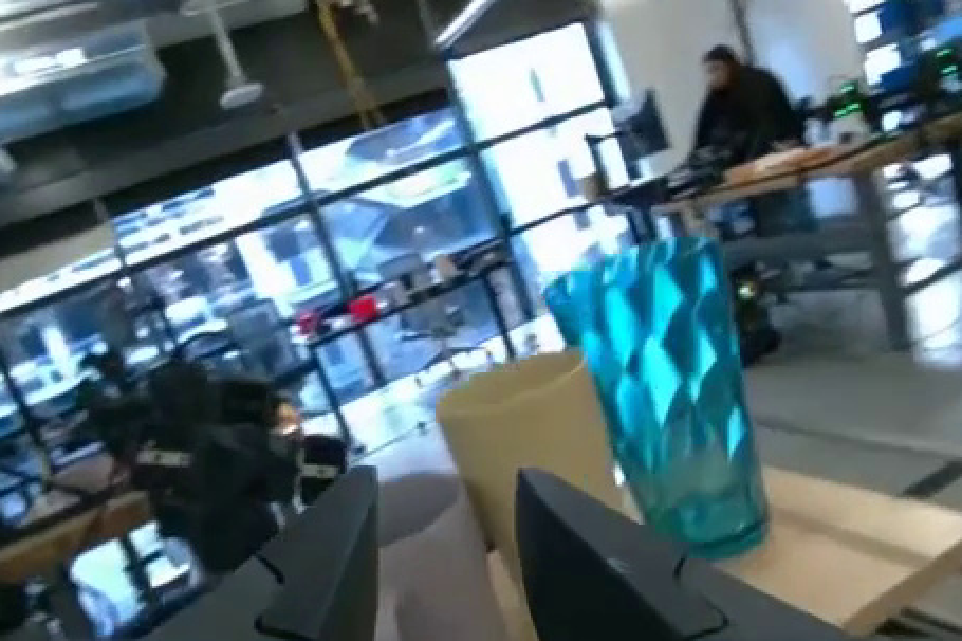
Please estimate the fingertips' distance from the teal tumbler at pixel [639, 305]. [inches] 9.5
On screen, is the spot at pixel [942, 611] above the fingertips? no
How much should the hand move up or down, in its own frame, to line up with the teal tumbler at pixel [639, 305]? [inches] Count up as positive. -1.0
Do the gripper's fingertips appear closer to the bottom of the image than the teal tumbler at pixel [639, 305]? yes
